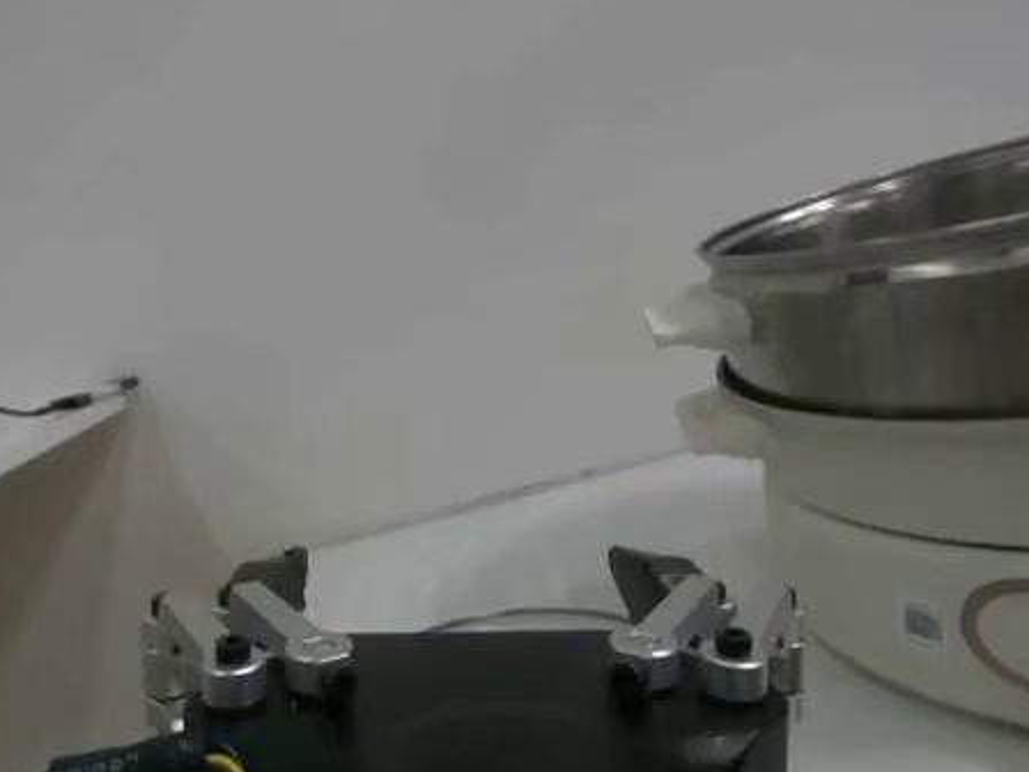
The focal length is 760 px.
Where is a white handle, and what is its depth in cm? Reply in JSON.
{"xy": [701, 320], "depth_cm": 37.7}
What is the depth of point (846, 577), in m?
0.35
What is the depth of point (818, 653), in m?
0.40
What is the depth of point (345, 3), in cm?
66.2
